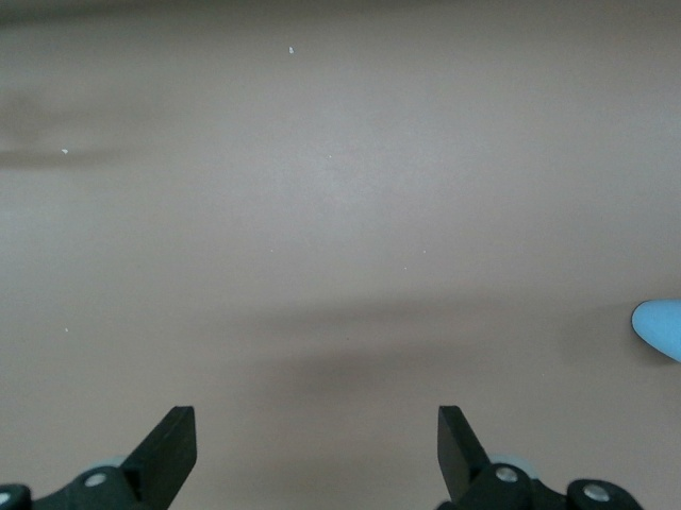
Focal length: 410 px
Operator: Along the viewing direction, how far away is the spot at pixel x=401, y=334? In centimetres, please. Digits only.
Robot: 55.9
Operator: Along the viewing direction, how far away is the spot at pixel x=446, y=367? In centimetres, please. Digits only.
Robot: 56.1
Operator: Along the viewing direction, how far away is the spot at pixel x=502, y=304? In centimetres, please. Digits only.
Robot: 55.1
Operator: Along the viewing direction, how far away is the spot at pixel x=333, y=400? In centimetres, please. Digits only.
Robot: 57.0
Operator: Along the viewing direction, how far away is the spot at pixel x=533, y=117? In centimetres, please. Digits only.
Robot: 52.8
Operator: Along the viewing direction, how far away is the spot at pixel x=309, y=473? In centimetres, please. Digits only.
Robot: 58.1
